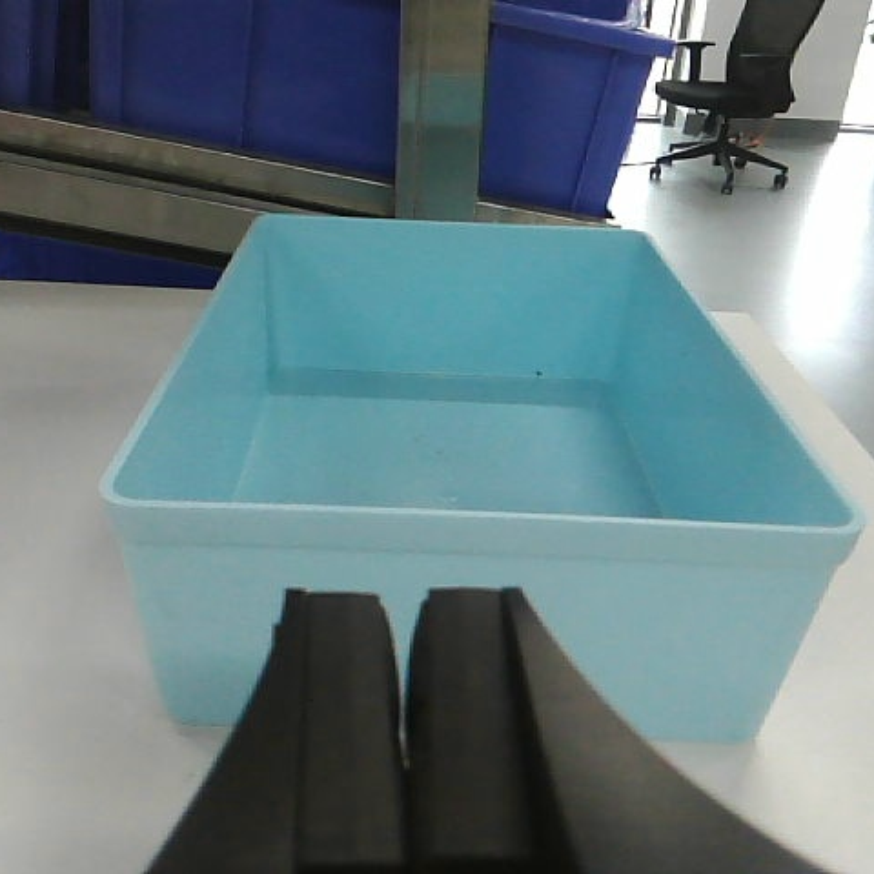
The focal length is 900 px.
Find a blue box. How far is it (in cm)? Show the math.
Location: (650, 618)
Edge pixels: (112, 467), (847, 489)
Span in pixels = sqrt((847 - 112)**2 + (489 - 467)**2) = 735 px
Actual span ~ 24.1 cm
Depth = focal length * actual span / span in pixels = 900 * 24.1 / 735 = 29.5 cm
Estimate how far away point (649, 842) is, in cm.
6.6
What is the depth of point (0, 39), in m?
0.693
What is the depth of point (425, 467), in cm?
49.2
